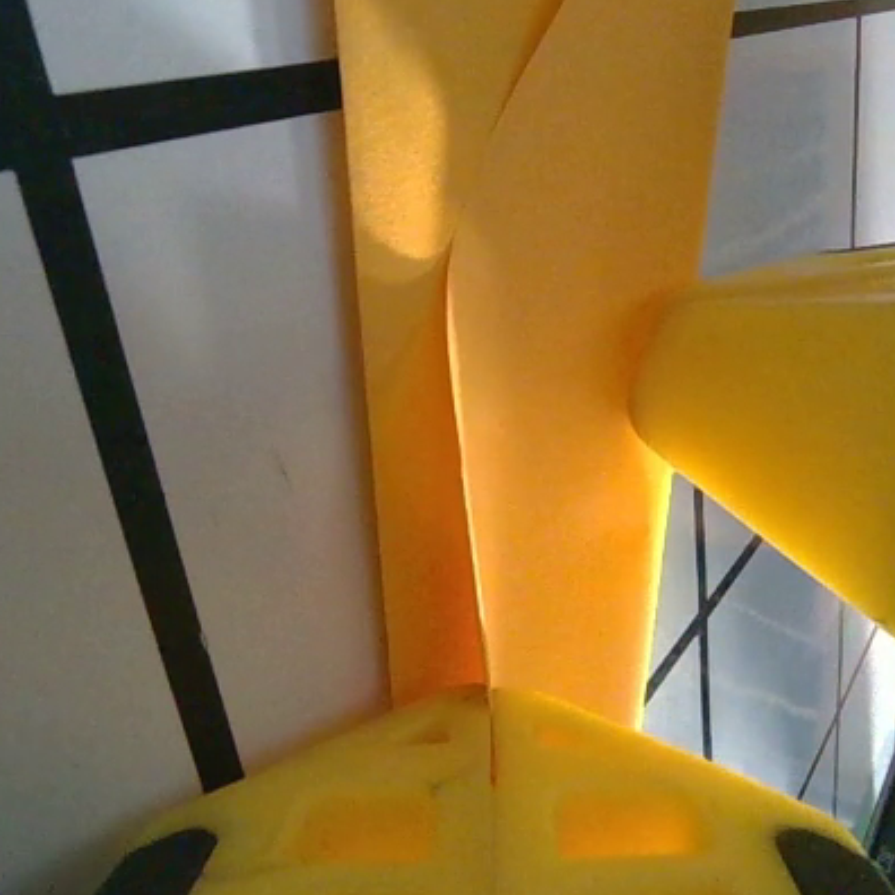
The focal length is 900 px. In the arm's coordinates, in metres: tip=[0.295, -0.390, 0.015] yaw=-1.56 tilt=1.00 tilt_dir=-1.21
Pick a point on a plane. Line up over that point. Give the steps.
Plane: pixel (563, 313)
Going straight down, the gripper lands at: (427, 713)
Error right in the picture ≈ 0.018 m
Error up in the picture ≈ 0.043 m
Picture right, in the arm's axes = (cos(yaw), sin(yaw)) = (cos(-1.56), sin(-1.56)) = (0.011, -1.000)
Picture up, in the arm's axes = (-sin(yaw), cos(yaw)) = (1.000, 0.011)
Move = error right × picture right + error up × picture up = 0.018 × (0.011, -1.000) + 0.043 × (1.000, 0.011) = (0.043, -0.018) m
Goal = tip + move = (0.295, -0.390) + (0.043, -0.018) = (0.338, -0.408) m
Distance to move = √(0.043² + (-0.018)²) = 0.047 m
Lined up to begin with (within 0.02 m)? 0.047 ≥ 0.02, so no
